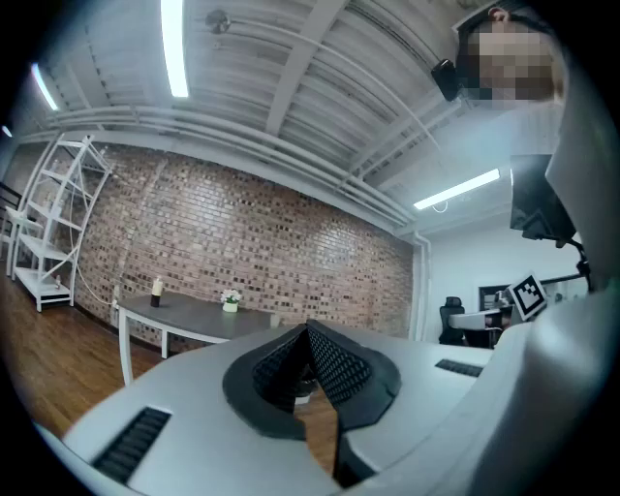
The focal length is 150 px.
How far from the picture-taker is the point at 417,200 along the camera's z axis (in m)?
2.411

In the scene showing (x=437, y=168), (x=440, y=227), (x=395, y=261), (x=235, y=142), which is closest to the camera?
(x=235, y=142)

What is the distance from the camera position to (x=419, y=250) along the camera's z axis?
3008 mm

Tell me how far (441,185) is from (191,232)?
365.5 cm

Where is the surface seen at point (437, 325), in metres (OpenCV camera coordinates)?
(2.415, 1.508, 2.036)

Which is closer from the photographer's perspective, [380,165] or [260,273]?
[260,273]

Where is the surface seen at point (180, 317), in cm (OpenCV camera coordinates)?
(-82.5, 45.3, 69.9)

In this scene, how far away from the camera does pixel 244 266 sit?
5.032 ft

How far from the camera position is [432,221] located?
7.177 ft

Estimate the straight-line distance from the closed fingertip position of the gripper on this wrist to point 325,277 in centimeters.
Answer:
188.3

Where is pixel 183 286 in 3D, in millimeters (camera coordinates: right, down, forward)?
(-1308, 413, 1212)

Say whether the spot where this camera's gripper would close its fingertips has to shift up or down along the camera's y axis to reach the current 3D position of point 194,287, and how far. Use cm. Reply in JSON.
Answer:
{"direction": "down", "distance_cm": 37.1}

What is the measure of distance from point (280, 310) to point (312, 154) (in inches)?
73.97

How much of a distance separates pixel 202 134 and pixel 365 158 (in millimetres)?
2033

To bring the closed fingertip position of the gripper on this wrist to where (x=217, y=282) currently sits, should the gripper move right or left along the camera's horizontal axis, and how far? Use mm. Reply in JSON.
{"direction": "left", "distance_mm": 986}

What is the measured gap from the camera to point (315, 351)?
8.3cm

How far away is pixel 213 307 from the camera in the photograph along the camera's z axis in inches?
45.19

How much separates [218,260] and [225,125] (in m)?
1.482

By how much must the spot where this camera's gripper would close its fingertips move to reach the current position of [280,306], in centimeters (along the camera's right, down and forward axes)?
(-35.1, 65.2, 151.4)

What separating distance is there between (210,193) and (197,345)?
1.667m

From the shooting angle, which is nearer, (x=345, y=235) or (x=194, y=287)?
(x=194, y=287)

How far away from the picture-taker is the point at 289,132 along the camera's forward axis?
65.38 inches

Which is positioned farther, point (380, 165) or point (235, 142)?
point (380, 165)

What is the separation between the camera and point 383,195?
2018mm

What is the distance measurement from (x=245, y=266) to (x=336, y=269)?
3.989 feet

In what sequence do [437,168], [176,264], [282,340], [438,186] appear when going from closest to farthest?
1. [282,340]
2. [176,264]
3. [437,168]
4. [438,186]

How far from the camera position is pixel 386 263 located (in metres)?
2.571
